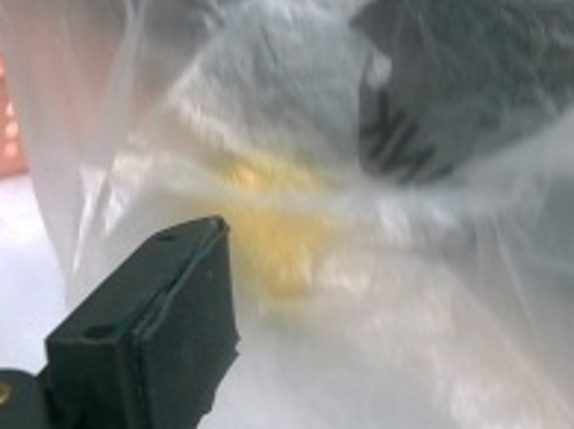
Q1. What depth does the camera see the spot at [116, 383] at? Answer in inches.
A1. about 2.7 inches

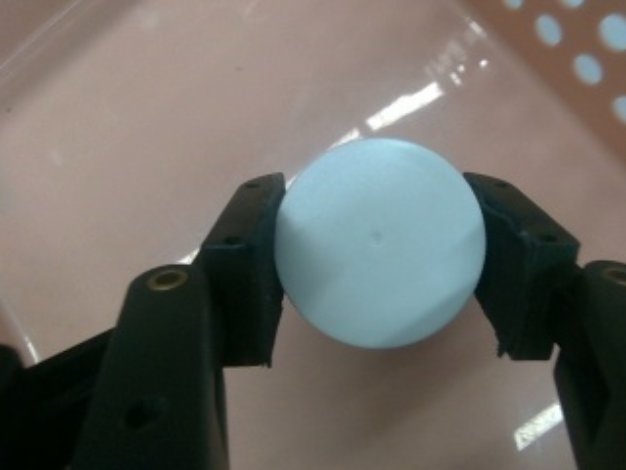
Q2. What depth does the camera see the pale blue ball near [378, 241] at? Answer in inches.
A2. about 2.9 inches

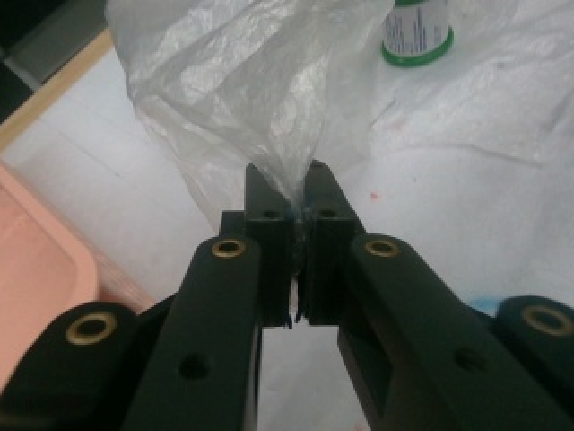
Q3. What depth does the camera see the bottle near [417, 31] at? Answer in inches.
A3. about 8.1 inches

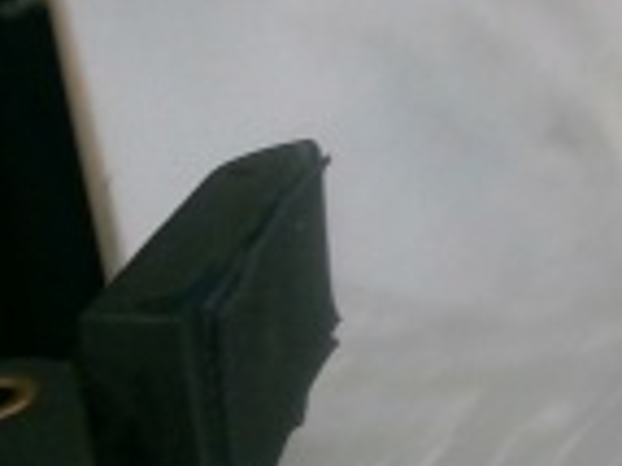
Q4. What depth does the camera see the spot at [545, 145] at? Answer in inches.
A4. about 10.3 inches

